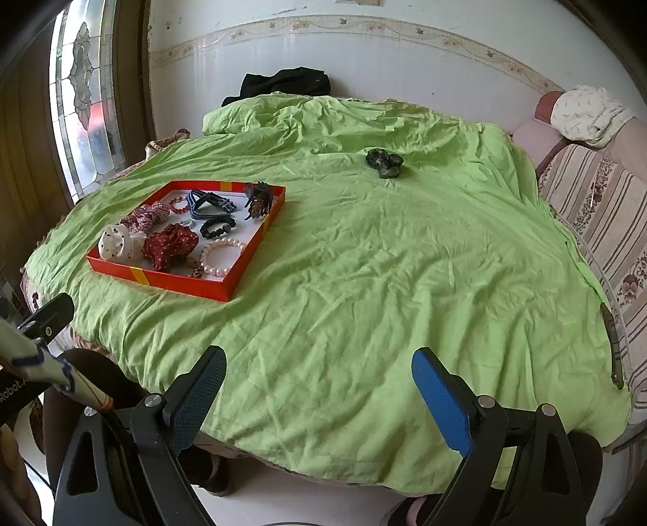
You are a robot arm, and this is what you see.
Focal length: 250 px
Query: Distance from camera: which is greater, pixel (291, 414) or pixel (306, 66)?
Result: Pixel (306, 66) is further.
Query: Find the depth of pixel (453, 180). Roughly is fine.
Result: 568mm from the camera.
Query: Between pixel (388, 246) and pixel (236, 389), which is further from where the shot was taken?
Result: It's pixel (388, 246).
Query: Camera-to-pixel (373, 154) range? Roughly is fine.
Result: The camera is 549mm from pixel (373, 154).
Query: Estimate how far from the lens pixel (248, 438) is. Roughly is fine.
Result: Maybe 176mm.
